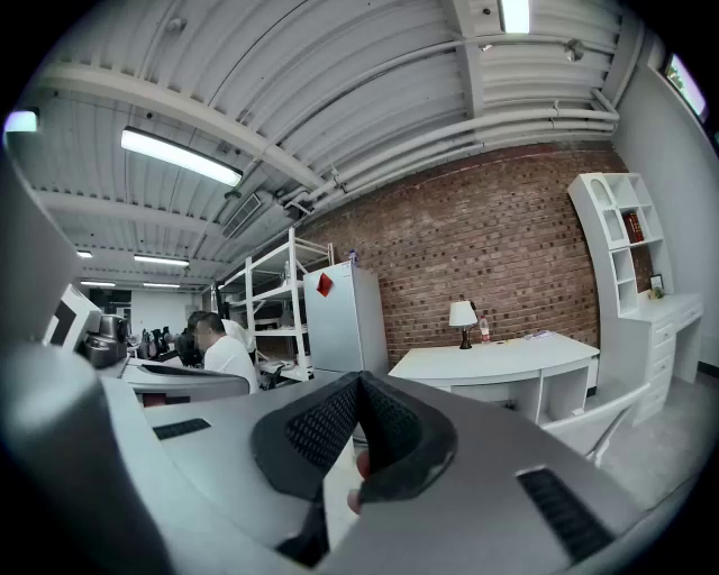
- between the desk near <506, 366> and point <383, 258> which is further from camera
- point <383, 258>
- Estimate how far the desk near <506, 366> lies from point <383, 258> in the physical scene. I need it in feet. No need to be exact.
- approximately 4 ft
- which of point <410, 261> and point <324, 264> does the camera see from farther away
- point <324, 264>
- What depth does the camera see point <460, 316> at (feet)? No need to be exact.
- approximately 4 ft
